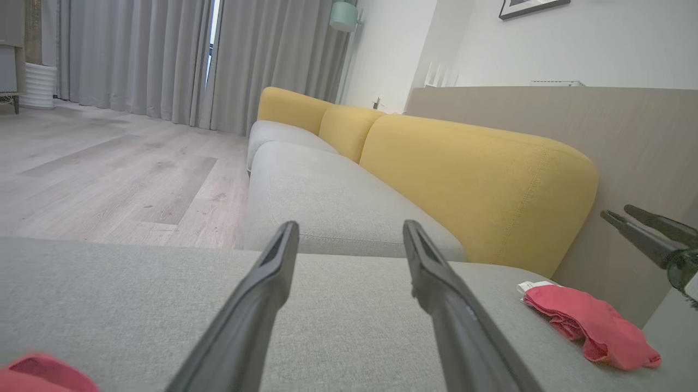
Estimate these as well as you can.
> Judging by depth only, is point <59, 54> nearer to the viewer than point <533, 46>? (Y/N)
N
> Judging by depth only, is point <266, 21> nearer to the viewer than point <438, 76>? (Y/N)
N
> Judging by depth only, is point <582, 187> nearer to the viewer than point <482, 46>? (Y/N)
Y
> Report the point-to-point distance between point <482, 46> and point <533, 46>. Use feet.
My estimate is 1.2 feet.
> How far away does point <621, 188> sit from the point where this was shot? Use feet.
It's about 2.4 feet away.
